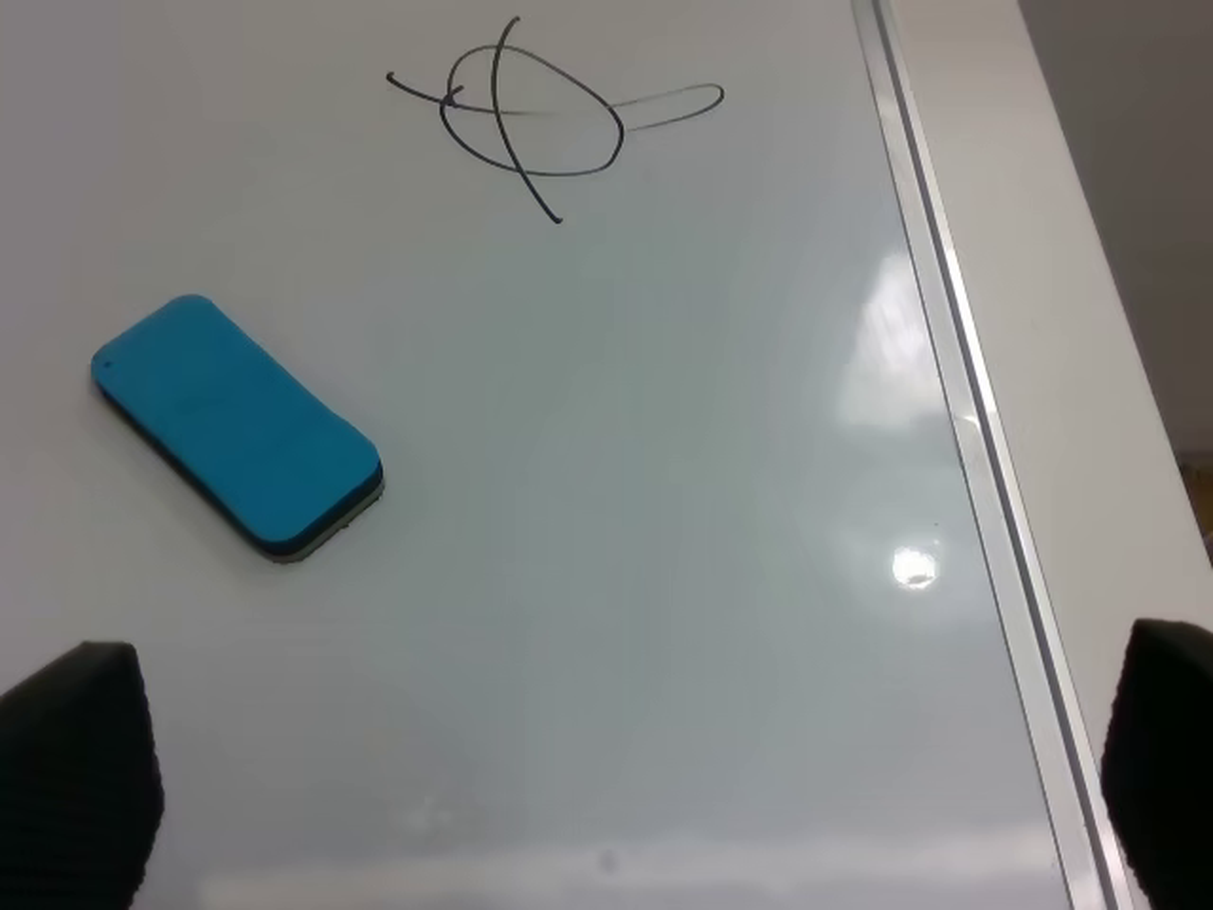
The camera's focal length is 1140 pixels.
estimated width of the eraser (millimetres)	51
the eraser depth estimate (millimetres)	396
